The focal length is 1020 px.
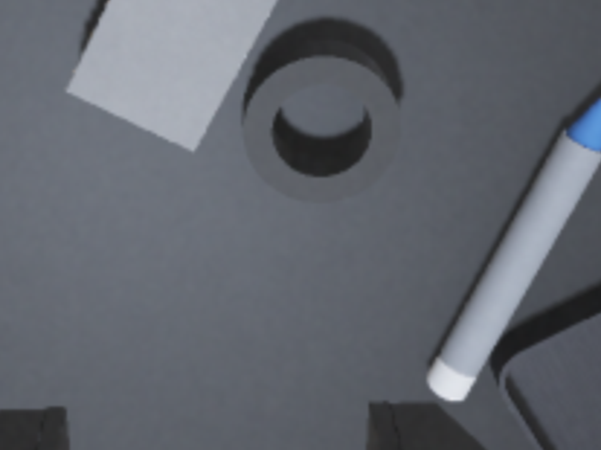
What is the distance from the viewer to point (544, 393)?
0.397 m

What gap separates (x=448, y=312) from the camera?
1.254 ft

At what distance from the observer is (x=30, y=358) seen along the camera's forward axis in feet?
1.250

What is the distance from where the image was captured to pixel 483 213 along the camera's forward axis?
36.4cm

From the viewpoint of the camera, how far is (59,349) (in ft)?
1.247

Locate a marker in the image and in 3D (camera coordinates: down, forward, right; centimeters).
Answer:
(521,251), at (0.8, 35.6, 7.4)
